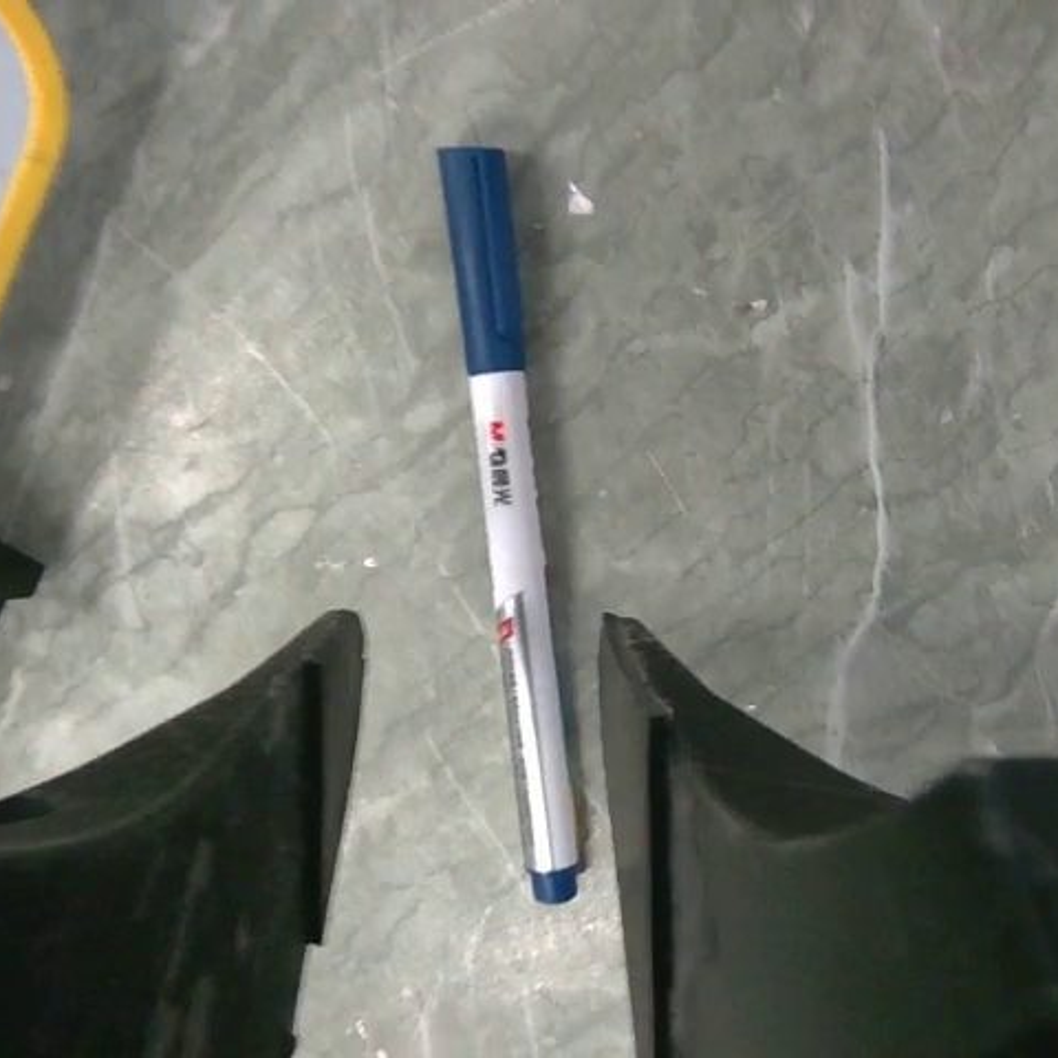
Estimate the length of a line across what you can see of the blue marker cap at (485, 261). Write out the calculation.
Physical size ≈ 3.9 cm
Edges: (470, 149), (500, 372)
Size in pixels = √((500 − 470)² + (372 − 149)²) = 225 px
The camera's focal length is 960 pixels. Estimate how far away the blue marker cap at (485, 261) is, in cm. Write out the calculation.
Distance = focal length × physical size / size in pixels = 960 × 3.9 / 225 = 16.6 cm
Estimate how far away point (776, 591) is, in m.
0.170
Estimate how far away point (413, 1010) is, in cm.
20.1
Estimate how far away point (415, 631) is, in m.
0.191
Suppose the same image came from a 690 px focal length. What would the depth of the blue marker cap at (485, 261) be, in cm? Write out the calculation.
Distance = focal length × physical size / size in pixels = 690 × 3.9 / 225 = 12.0 cm
